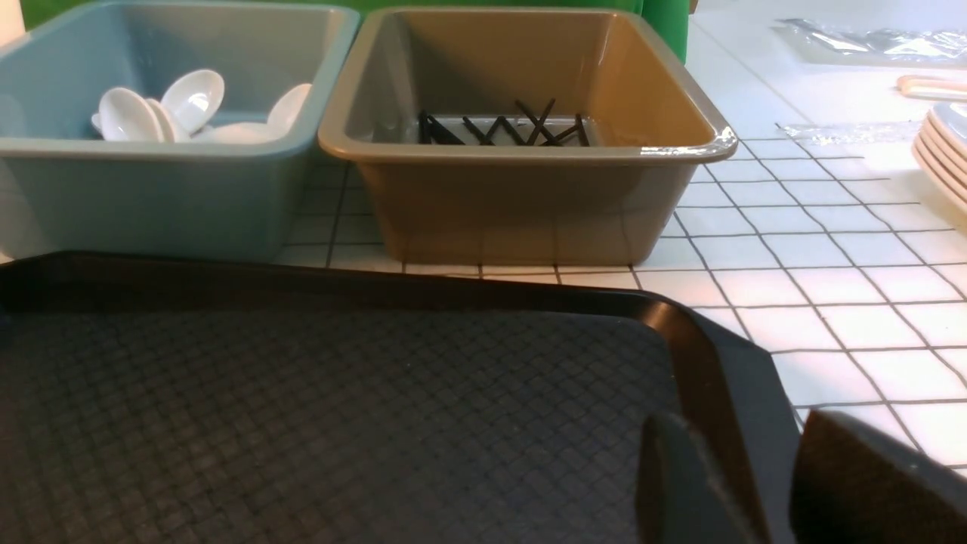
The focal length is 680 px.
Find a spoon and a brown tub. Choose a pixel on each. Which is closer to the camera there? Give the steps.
Spoon: at (129, 122), depth ≈ 48.3 cm
Brown tub: at (488, 205), depth ≈ 38.9 cm
Compare the depths: 38.9 < 48.3
Closer to the camera: brown tub
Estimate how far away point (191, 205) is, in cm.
37.7
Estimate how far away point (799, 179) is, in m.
0.55
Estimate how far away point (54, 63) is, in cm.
49.8
